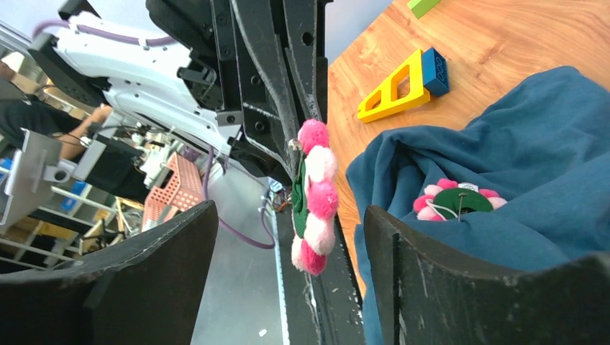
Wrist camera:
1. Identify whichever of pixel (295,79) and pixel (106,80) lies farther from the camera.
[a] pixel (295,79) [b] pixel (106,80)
[b] pixel (106,80)
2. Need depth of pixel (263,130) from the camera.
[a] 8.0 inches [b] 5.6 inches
[a] 8.0 inches
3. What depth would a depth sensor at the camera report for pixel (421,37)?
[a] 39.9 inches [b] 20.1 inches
[b] 20.1 inches
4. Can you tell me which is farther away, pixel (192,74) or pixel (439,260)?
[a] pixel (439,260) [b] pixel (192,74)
[b] pixel (192,74)
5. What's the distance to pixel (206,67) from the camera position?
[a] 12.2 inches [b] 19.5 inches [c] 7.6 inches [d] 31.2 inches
[a] 12.2 inches
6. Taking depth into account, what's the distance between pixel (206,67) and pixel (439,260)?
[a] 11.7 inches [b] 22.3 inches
[a] 11.7 inches
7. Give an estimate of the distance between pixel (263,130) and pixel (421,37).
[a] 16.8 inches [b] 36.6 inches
[a] 16.8 inches
